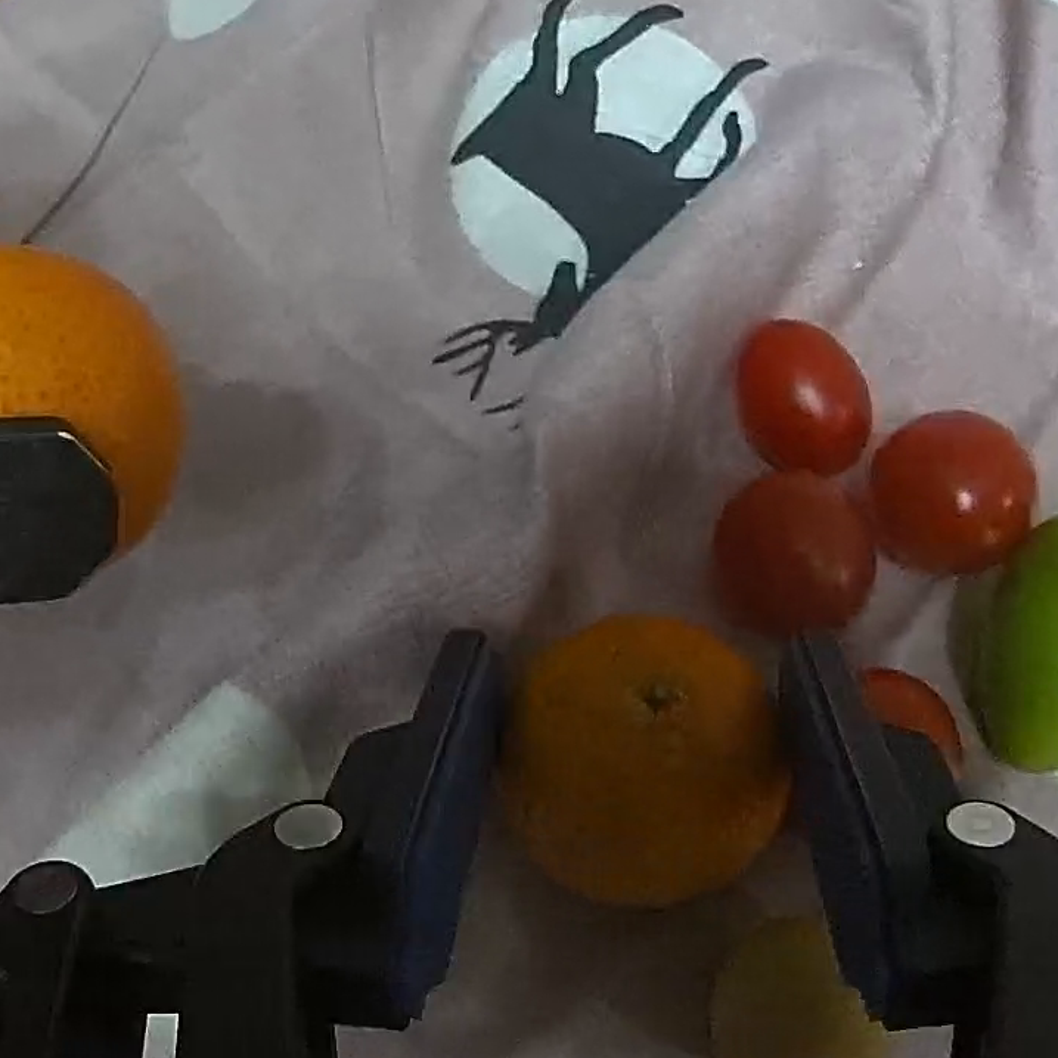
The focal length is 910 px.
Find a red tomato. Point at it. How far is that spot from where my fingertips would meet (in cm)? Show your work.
Where the fingertips would meet: pixel (649, 671), depth ≈ 12.9 cm
Red tomato: pixel (806, 412), depth ≈ 16.4 cm
Ahead = object depth - fingertip depth = 16.4 - 12.9 = 3.5 cm
Right of the fingertips ≈ 2.9 cm
Down from the fingertips ≈ -3.8 cm
Distance = √(ahead² + right² + down²) = √(3.5² + 2.9² + (-3.8)²) = 5.9 cm
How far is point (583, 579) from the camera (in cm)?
14.3
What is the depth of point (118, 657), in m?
0.139
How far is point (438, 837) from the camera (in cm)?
8.1
